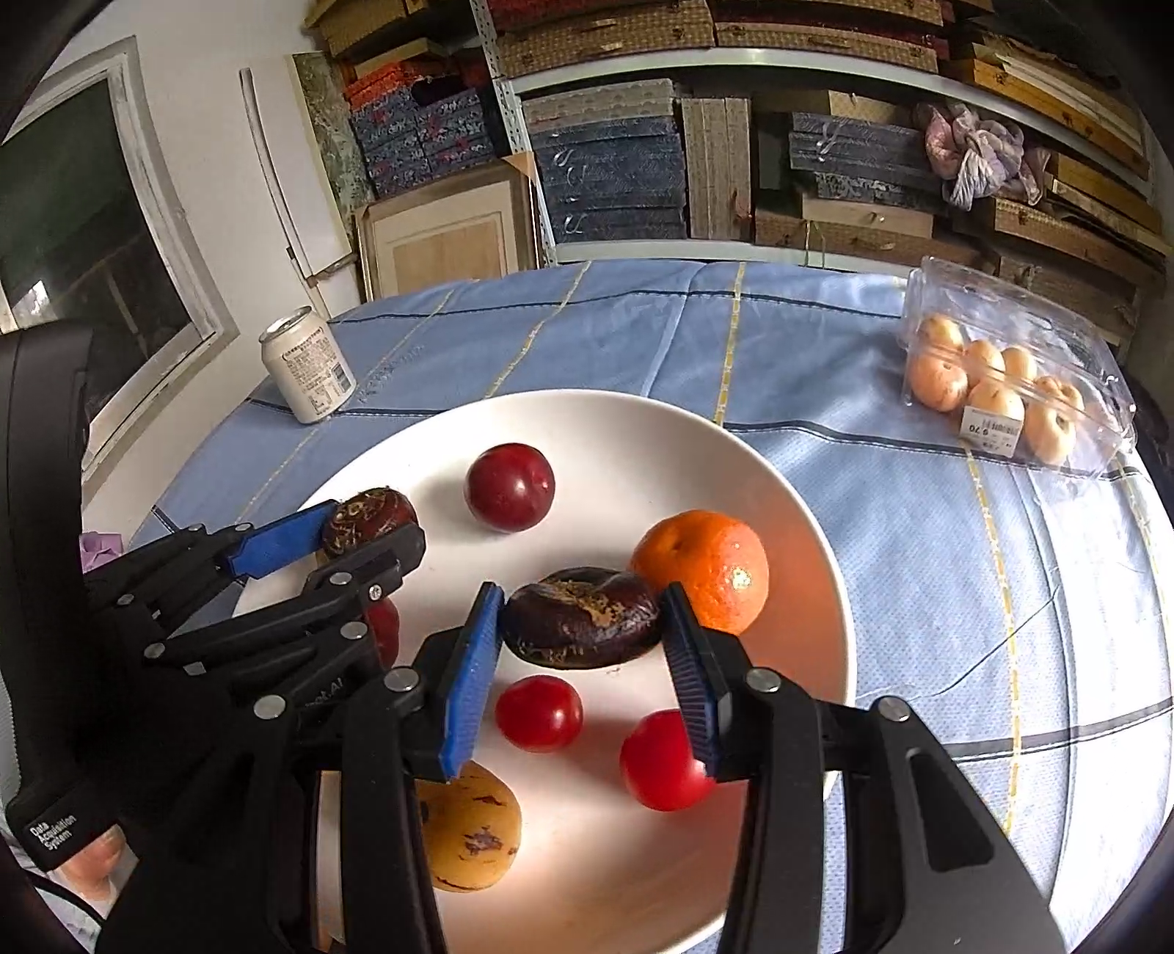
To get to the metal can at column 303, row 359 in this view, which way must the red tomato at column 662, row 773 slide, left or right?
left
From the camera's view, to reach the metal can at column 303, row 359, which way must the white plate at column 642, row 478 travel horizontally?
left
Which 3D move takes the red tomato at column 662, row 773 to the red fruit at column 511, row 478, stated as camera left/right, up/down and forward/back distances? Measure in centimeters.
5.1 centimeters to the left, 8.1 centimeters up, 8.3 centimeters forward
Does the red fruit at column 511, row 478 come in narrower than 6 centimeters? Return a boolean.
true
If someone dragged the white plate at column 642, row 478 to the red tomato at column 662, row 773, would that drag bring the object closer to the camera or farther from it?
closer
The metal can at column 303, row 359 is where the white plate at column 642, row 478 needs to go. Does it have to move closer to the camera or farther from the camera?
farther
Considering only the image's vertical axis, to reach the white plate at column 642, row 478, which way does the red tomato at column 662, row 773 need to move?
up
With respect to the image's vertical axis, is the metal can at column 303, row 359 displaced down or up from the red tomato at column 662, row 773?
up
